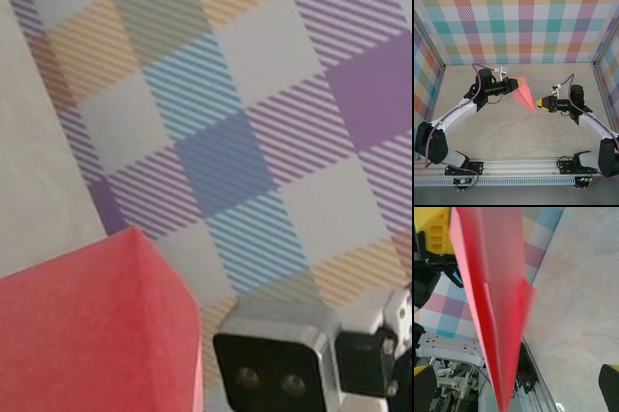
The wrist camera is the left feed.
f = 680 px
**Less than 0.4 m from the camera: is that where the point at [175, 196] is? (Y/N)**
N

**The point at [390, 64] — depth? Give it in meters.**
Depth: 0.678 m.

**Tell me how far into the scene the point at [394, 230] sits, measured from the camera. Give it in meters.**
Around 0.689 m.

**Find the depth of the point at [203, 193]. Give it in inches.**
I'd say 29.5 in.

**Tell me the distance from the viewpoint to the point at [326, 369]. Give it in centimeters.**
23.0 cm.

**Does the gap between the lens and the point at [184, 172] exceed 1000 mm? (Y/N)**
N

